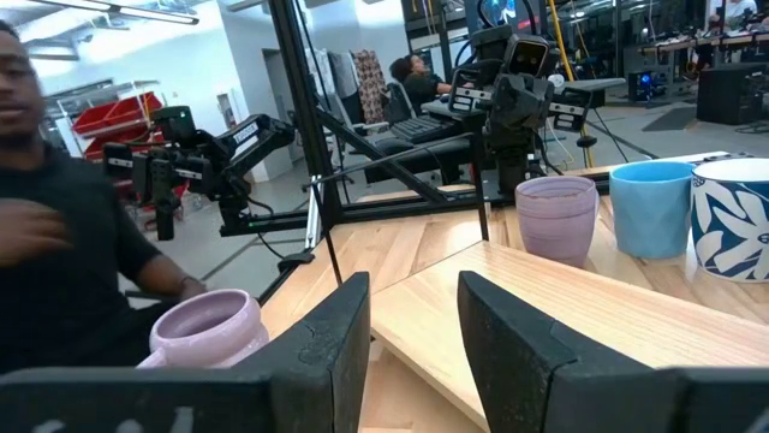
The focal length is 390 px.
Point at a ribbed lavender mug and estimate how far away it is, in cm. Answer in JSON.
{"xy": [556, 200], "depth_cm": 42.3}
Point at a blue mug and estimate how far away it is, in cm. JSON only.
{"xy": [650, 185], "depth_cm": 42.4}
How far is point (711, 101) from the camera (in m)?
3.74
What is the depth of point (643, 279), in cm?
41.8
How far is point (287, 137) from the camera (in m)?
0.95
